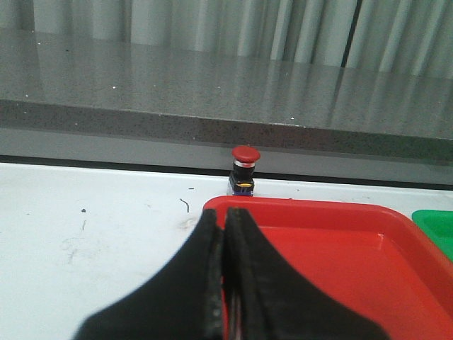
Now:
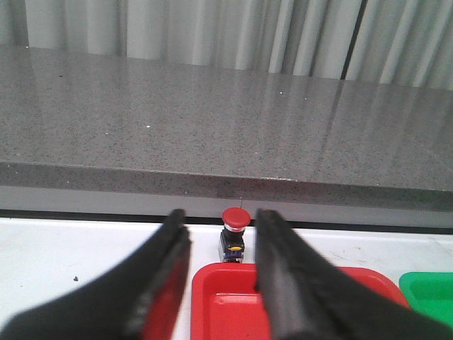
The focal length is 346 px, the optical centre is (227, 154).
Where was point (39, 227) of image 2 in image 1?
[45, 171]
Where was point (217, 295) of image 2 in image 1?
hidden
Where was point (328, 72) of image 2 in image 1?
[328, 61]
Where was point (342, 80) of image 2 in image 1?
[342, 67]
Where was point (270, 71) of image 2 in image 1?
[272, 58]
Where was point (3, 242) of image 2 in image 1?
[8, 180]
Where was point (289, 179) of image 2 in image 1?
[297, 125]
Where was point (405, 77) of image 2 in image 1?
[405, 66]
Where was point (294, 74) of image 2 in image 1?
[295, 61]
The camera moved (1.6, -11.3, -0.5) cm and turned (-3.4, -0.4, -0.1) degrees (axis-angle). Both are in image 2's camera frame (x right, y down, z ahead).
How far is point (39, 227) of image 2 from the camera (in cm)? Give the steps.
Same point in image 1: (45, 171)
Lens distortion: small
Corrected for the turn = (45, 171) rotated by (3.4, 0.4, 0.1) degrees = (48, 150)
Shift in y = 150 - 227 = -77 px
Pixels from centre = 150 - 154 = -4 px
Depth = (focal length × move down - pixels from centre × move ahead) / shift = (346 × (-11.3) - (-4) × (-0.5)) / (-77) = (-3909.8 - 2) / (-77) = -3911.8 / (-77) = 50.8 cm
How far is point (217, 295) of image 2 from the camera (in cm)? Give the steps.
Same point in image 1: hidden, so can't triangulate
Estimated depth ≈ 43.7 cm
